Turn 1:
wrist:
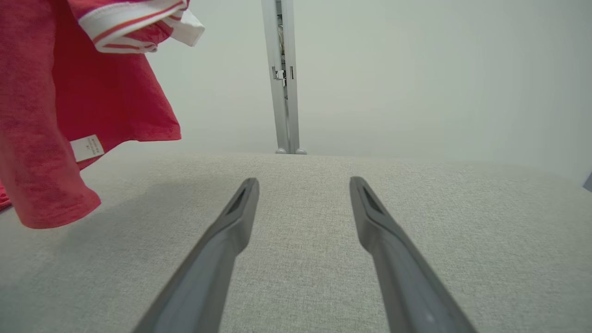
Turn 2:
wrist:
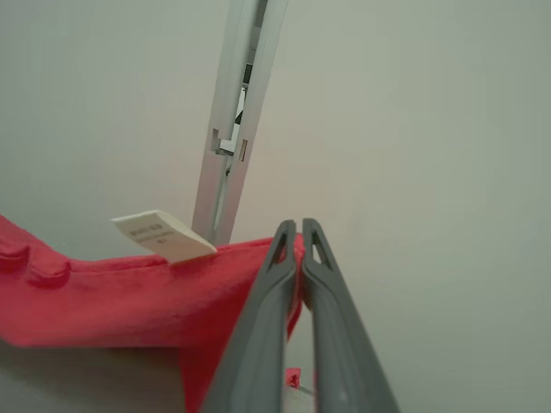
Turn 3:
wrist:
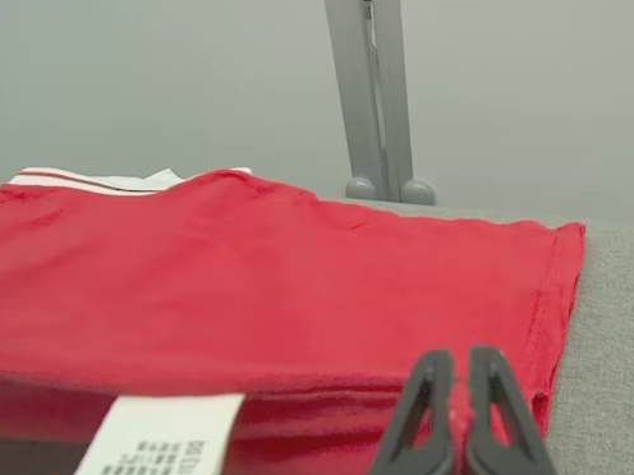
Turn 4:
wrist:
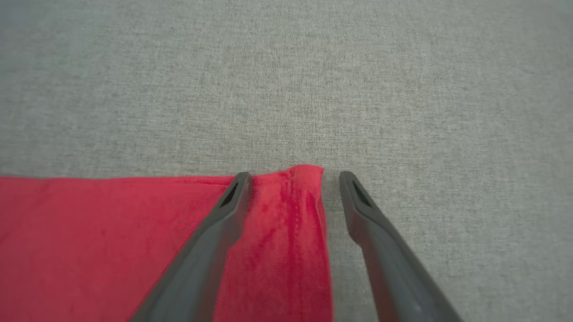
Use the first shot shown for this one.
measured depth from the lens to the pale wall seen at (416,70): 61.2 cm.
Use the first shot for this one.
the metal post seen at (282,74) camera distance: 68.4 cm.
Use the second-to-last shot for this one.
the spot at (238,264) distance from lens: 35.2 cm.
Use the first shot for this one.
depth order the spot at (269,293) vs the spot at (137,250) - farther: The spot at (137,250).
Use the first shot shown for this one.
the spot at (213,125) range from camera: 80.9 cm.
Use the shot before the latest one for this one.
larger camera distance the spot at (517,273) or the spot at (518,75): The spot at (518,75).
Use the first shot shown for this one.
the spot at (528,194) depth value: 31.7 cm.
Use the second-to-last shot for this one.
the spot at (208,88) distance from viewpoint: 80.6 cm.
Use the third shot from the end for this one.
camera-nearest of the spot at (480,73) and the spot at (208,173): The spot at (480,73).
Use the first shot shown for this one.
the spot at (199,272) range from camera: 6.2 cm.
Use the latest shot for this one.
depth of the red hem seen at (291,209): 10.3 cm.
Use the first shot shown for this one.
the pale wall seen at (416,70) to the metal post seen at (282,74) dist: 37.5 cm.
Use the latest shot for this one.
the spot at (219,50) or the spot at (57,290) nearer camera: The spot at (57,290).
